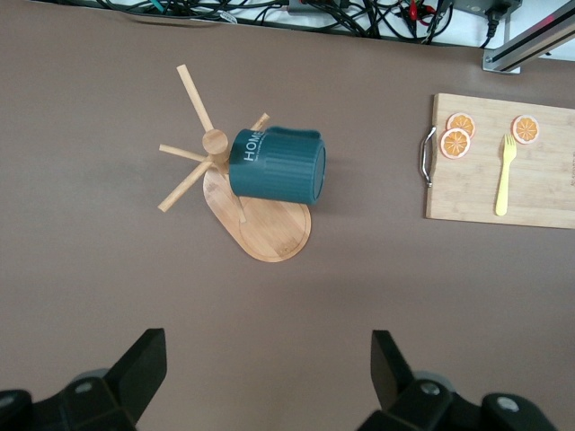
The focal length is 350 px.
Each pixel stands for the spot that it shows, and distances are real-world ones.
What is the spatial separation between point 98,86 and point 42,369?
1.610ft

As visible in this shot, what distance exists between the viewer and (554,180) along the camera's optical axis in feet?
2.26

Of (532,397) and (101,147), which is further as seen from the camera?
(532,397)

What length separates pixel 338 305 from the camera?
0.65 m

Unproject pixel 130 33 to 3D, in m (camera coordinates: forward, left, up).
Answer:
(0.596, 0.275, 0.321)

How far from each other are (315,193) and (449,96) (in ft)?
1.39

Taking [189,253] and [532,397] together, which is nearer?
[189,253]

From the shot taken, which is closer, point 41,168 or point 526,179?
point 41,168

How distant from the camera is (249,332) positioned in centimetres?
63.1

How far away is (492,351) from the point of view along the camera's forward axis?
2.281ft

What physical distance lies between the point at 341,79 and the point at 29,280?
2.132 ft

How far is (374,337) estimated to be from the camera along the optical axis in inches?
5.68

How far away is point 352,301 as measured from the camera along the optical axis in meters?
0.66

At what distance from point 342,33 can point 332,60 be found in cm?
5.6

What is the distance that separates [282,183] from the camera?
1.250 feet

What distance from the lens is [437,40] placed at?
2.210 feet

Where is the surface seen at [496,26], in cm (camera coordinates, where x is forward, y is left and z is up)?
(67.1, -40.1, 37.5)

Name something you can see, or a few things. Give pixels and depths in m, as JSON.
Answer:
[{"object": "cup", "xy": [277, 166], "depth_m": 0.377}]
